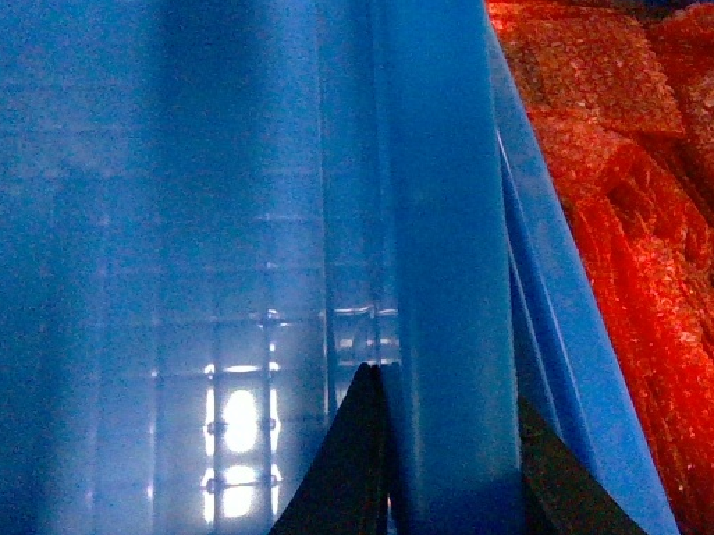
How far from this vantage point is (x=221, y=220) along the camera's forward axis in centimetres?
24.9

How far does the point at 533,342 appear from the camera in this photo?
169 millimetres

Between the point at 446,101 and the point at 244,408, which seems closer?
the point at 446,101

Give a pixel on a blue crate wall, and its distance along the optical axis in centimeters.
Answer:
(542,300), 18.5 centimeters

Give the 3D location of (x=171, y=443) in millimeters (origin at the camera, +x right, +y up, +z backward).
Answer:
(-71, -68, -219)

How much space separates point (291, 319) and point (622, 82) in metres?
0.307

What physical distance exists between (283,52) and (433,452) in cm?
24.4

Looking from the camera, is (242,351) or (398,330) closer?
(398,330)

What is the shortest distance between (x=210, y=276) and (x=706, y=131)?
353mm

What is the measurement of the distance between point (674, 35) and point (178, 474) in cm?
45.5

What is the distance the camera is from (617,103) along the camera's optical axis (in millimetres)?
378

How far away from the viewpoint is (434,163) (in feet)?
0.231

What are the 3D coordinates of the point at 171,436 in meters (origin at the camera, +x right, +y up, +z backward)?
(-0.071, -0.065, -0.220)

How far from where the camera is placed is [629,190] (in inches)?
13.26

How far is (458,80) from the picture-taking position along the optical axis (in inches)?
2.83

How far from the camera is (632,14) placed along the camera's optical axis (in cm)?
46.8

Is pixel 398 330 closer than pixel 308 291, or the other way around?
pixel 398 330

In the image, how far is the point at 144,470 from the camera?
0.215 m
